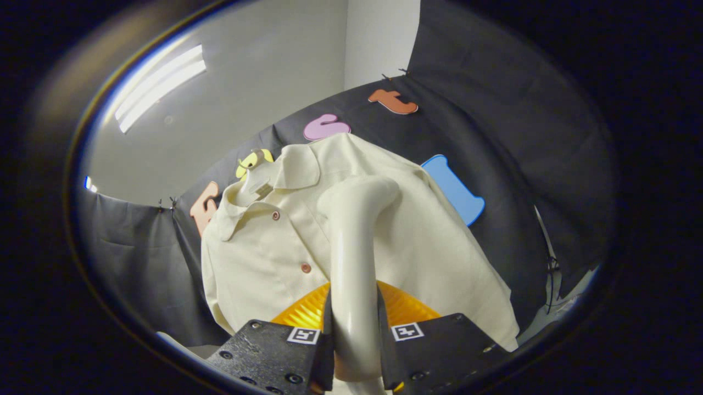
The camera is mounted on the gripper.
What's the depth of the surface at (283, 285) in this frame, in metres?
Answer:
Depth: 0.196 m.
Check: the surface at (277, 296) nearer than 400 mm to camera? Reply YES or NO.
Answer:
YES
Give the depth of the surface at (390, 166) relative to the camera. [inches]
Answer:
9.9 in, roughly.
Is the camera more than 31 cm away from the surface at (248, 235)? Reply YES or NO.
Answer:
NO
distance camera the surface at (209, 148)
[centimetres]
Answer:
Maybe 142.3 cm.
